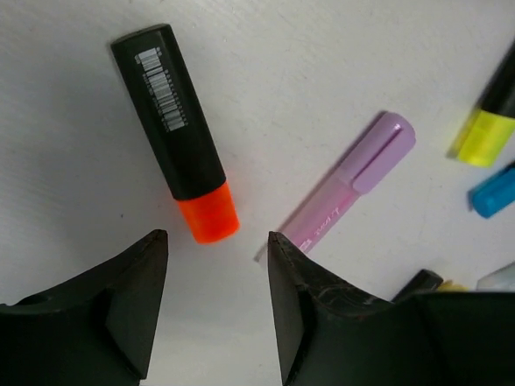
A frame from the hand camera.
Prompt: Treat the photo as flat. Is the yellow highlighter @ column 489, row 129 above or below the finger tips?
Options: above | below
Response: above

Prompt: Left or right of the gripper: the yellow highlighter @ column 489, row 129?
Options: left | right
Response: right

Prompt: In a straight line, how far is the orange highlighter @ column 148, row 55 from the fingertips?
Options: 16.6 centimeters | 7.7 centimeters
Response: 7.7 centimeters

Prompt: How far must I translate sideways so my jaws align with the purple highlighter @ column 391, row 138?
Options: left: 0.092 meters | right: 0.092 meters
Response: right: 0.092 meters

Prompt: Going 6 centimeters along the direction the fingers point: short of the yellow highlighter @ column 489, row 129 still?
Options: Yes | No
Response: Yes

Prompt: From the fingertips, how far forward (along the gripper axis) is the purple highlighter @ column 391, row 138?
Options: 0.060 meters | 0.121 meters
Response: 0.060 meters

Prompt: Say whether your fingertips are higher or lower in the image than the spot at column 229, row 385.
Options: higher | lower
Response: higher

